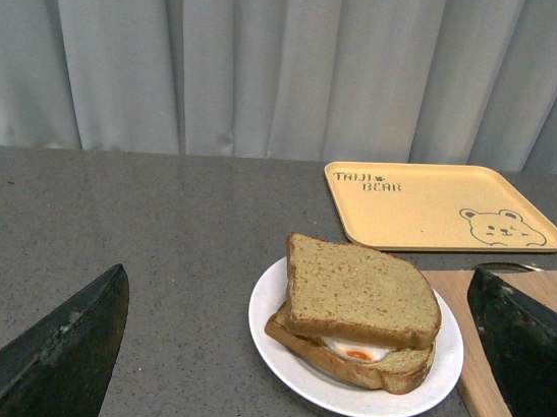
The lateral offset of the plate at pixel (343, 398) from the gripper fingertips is 5.9 centimeters right.
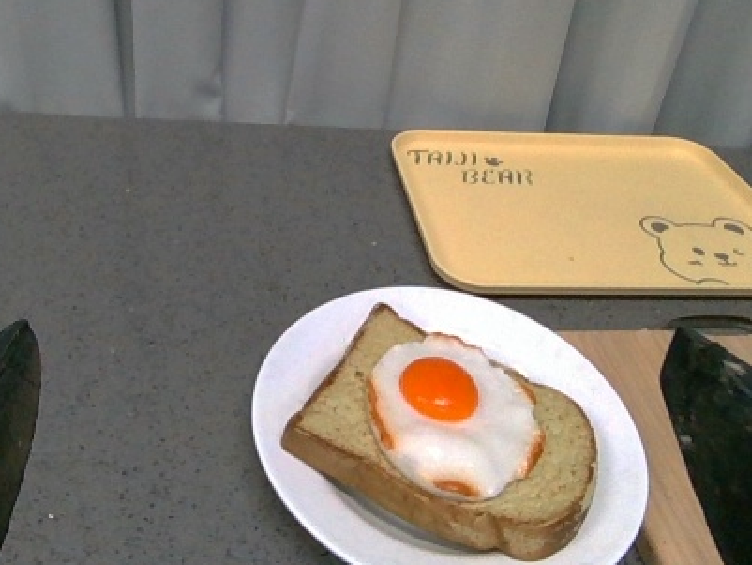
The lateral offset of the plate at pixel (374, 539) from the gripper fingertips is 3.5 centimeters right.
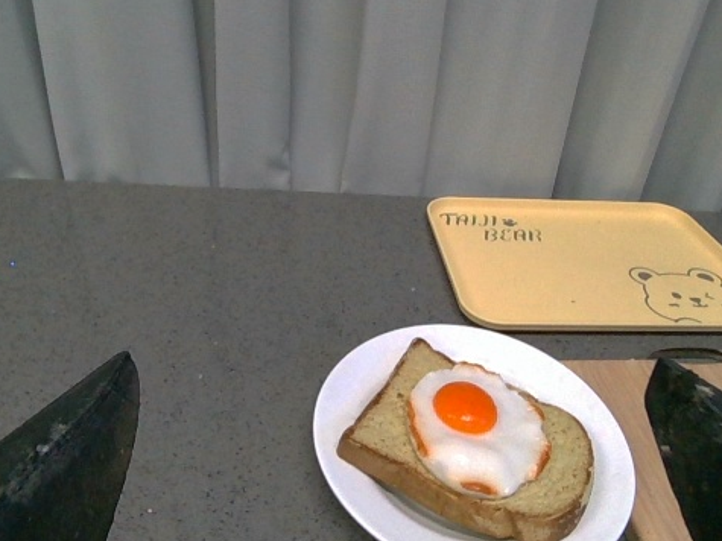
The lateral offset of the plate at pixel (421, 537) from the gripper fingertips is 4.0 centimeters right.
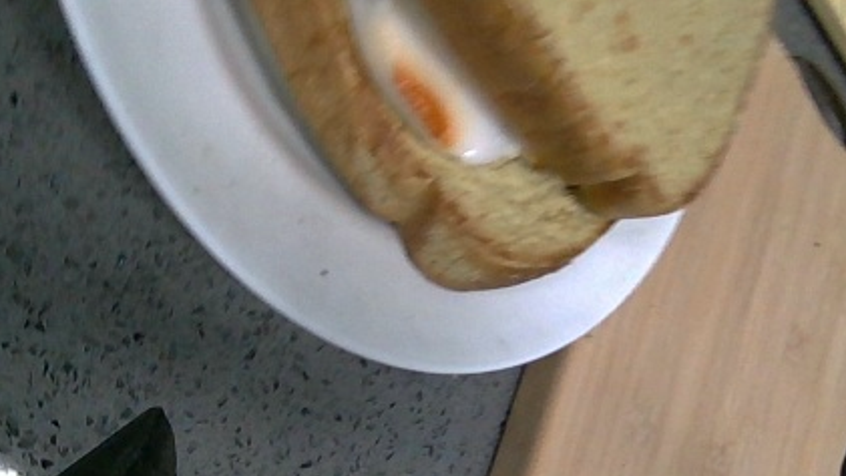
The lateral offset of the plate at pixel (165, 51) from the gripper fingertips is 5.6 centimeters left.
